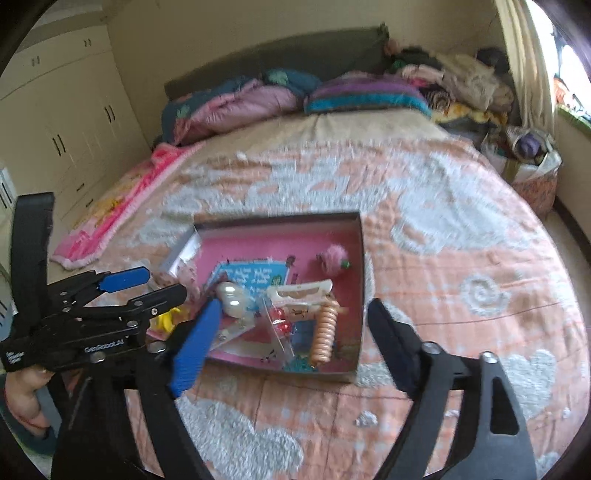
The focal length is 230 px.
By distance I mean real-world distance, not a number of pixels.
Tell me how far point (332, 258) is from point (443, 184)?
31.2 cm

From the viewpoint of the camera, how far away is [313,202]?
0.422 m

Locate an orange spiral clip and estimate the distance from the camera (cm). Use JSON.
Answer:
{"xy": [325, 332], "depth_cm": 18.8}

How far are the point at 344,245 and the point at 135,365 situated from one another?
28.9 cm

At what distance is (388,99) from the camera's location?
840 mm

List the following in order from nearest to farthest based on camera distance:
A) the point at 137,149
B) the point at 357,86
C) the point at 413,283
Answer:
the point at 413,283 → the point at 357,86 → the point at 137,149

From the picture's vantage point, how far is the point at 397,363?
6.9cm

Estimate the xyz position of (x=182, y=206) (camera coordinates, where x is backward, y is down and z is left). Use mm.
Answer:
(-542, -94, 292)

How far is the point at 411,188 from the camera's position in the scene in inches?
15.23

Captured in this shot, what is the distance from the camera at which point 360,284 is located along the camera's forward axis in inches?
9.48

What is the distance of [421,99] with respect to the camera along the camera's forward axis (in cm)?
83.4

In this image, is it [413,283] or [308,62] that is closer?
[413,283]

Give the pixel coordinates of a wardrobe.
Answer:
(66, 129)

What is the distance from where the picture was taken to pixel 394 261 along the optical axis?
0.900 feet

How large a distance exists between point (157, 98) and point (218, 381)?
2.861 metres

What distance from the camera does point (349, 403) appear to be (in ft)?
0.552

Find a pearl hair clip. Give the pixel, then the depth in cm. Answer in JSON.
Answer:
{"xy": [232, 295], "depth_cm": 24.8}

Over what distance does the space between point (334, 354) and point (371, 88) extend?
3.646ft

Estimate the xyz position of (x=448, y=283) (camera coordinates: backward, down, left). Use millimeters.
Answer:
(-227, 50, -188)

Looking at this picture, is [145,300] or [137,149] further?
[137,149]

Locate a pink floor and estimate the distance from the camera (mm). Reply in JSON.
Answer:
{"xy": [258, 247], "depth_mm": 355}
